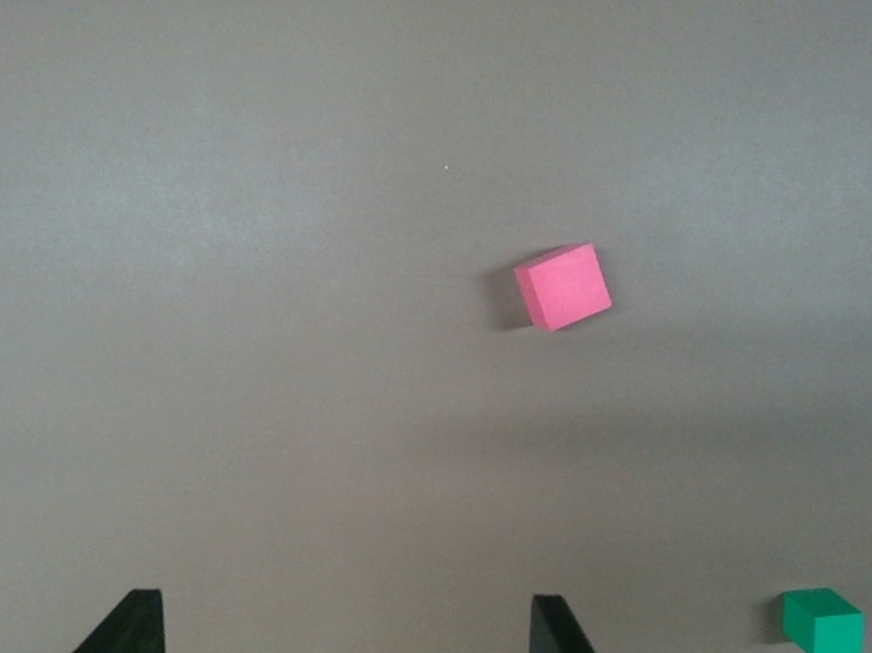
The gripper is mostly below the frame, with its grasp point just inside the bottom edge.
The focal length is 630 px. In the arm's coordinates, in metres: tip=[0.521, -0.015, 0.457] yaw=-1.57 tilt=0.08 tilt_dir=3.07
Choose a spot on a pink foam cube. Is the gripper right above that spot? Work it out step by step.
Pink foam cube: pixel (563, 286)
Where the gripper would land: (379, 378)
Gap right in the image ≈ 0.163 m
Gap up in the image ≈ 0.087 m
Image right, in the arm's axes = (cos(yaw), sin(yaw)) = (cos(-1.57), sin(-1.57)) = (0.001, -1.000)
Image up, in the arm's axes = (-sin(yaw), cos(yaw)) = (1.000, 0.001)
Move = gap right * image right + gap up * image up = 0.163 * (0.001, -1.000) + 0.087 * (1.000, 0.001) = (0.087, -0.163) m
New position = tip + move = (0.521, -0.015) + (0.087, -0.163) = (0.608, -0.178) m
Distance to move = sqrt(0.087^2 + (-0.163)^2) = 0.185 m
Lined up (within 0.02 m)? 0.185 >= 0.02, so no
